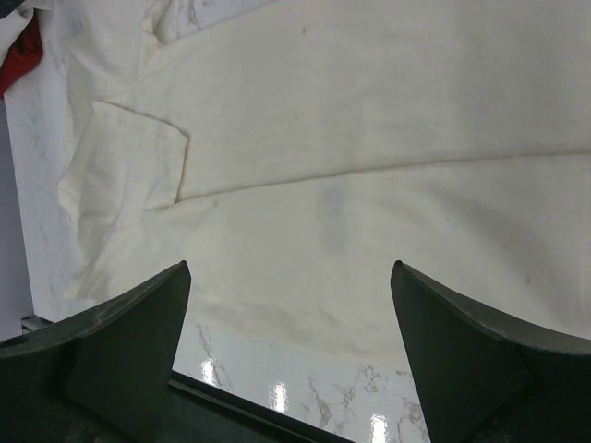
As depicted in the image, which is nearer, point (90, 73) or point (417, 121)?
point (417, 121)

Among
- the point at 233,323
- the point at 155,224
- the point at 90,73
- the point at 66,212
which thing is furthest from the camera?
the point at 66,212

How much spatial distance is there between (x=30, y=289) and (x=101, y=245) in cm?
36.7

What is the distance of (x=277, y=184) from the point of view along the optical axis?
0.342 m

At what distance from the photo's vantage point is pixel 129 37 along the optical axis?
0.441 metres

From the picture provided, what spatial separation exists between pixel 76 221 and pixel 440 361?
2.002 feet

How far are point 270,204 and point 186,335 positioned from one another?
0.221 m

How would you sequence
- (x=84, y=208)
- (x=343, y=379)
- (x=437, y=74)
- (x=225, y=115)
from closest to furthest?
(x=437, y=74) < (x=343, y=379) < (x=225, y=115) < (x=84, y=208)

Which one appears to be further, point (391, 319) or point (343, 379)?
point (343, 379)

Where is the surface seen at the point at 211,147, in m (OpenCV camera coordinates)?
(-0.089, -0.080, 0.386)

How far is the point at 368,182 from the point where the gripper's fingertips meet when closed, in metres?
0.168

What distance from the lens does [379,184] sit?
0.290 metres

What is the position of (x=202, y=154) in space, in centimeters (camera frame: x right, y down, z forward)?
(-10.0, -7.4, 39.4)

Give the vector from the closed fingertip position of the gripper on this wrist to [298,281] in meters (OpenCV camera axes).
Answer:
(0.007, 0.037, 0.198)

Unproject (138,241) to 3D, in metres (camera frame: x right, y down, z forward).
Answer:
(-0.208, 0.026, 0.484)

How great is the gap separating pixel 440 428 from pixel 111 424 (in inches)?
3.45

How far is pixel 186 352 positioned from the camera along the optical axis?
1.507ft

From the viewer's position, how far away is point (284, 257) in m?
0.353

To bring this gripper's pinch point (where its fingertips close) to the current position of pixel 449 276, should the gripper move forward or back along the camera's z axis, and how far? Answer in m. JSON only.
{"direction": "forward", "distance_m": 0.121}

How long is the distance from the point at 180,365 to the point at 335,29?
0.429 m

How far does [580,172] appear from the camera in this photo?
21.9 cm

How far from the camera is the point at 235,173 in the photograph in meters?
0.371

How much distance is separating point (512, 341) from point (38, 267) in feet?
2.648

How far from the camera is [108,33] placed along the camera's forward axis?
0.463 m

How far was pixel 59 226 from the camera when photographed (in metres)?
0.606

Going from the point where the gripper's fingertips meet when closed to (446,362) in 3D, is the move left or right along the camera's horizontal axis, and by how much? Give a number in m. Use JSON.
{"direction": "right", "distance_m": 0.043}

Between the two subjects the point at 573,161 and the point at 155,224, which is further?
the point at 155,224
